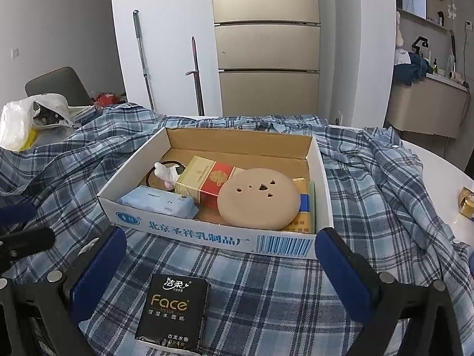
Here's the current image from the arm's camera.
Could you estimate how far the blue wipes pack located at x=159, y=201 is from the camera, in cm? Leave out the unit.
22.6
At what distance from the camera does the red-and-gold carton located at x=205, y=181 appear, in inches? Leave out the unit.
9.9
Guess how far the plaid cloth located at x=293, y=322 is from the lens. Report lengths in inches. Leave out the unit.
5.5
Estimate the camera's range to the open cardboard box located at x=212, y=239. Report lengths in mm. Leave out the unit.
201
